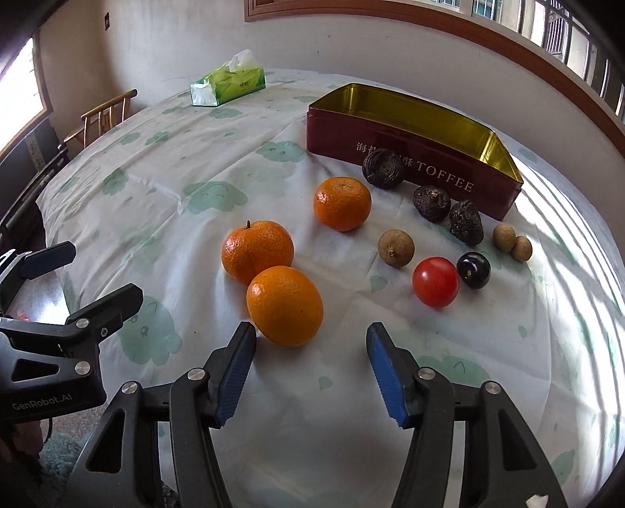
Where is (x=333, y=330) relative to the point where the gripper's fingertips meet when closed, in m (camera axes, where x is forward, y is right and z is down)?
(0.001, 0.011, 0.000)

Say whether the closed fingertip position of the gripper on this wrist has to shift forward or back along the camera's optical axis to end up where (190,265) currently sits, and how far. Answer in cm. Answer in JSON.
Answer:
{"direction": "forward", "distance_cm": 2.3}

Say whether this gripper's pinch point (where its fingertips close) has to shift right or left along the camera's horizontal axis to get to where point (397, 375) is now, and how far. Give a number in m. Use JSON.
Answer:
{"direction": "right", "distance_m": 0.030}

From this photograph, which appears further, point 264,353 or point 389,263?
point 389,263

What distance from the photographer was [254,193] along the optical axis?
0.644 ft

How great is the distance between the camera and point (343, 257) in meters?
0.160

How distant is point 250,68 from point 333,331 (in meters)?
0.505

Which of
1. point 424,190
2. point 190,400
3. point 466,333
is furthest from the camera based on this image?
point 424,190

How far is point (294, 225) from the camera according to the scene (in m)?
0.175

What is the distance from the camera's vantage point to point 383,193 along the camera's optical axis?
20.0 centimetres

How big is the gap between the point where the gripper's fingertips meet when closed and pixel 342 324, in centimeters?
1.8

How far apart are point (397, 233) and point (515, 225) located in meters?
0.177

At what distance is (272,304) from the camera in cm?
10.6

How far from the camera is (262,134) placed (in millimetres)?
266

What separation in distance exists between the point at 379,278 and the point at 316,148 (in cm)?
16.0

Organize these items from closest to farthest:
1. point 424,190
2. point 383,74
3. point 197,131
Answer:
point 424,190 < point 197,131 < point 383,74

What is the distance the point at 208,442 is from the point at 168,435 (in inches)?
3.15

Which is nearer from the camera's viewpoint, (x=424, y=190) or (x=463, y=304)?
(x=463, y=304)

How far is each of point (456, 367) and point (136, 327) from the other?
205 millimetres

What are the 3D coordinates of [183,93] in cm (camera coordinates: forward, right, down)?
(47.5, -35.7, -48.4)

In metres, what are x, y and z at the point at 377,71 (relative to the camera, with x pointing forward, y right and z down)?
(0.534, 0.202, -0.591)

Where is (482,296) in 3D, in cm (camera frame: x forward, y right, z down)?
(14.4, 12.6, 2.2)

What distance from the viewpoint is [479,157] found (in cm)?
27.6

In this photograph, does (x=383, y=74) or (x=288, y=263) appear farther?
(x=383, y=74)

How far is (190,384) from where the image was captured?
0.221 ft

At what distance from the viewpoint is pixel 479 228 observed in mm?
153

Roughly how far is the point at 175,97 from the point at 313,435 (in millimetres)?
750
